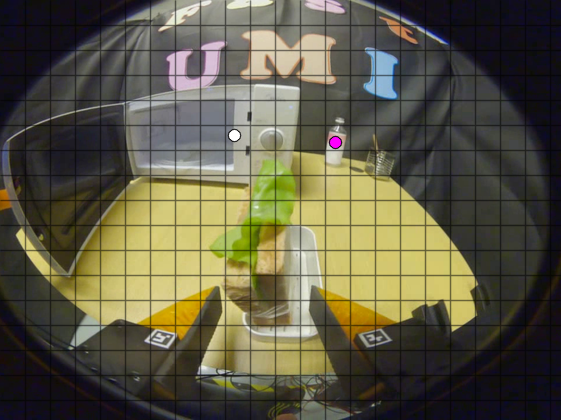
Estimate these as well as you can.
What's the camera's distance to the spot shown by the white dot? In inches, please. 13.4 inches
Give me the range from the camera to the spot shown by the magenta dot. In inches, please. 22.7 inches
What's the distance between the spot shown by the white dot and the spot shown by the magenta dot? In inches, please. 14.8 inches
